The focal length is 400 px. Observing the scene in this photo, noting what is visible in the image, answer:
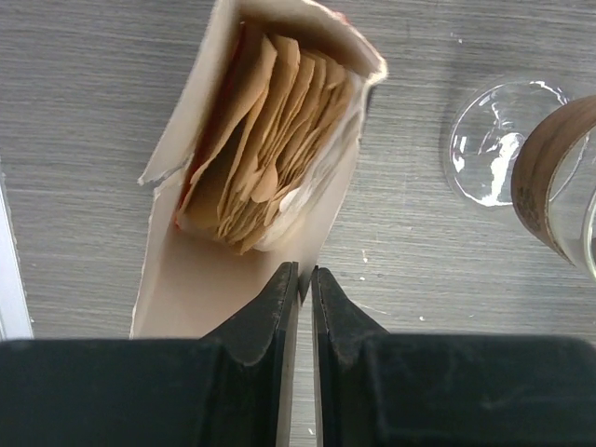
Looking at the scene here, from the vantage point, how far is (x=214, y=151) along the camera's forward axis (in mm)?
127

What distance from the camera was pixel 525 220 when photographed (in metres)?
0.18

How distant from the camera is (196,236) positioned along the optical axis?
14.5 cm

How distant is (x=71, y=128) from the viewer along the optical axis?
0.25m

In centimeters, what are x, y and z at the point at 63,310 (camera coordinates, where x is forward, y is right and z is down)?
(30.2, -17.5, 6.5)

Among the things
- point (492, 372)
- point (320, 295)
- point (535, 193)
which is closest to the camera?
point (492, 372)

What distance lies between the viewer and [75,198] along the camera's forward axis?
271mm

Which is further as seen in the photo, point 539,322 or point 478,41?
point 539,322

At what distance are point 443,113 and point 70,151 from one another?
0.24 metres

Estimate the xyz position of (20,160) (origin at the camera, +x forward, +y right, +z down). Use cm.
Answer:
(26.3, -17.9, -4.1)

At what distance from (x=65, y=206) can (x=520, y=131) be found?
299 mm

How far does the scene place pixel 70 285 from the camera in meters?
0.29

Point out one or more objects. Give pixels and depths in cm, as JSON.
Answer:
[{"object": "filter carton", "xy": [178, 289], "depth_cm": 14.0}, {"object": "fanned brown coffee filters", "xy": [267, 140], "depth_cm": 12.5}]

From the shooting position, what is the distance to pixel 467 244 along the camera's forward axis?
0.27 metres

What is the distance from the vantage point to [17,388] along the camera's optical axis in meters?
0.03

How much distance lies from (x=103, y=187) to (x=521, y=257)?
0.941ft

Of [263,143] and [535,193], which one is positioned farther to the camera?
[535,193]

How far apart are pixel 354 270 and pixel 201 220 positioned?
16.2 cm
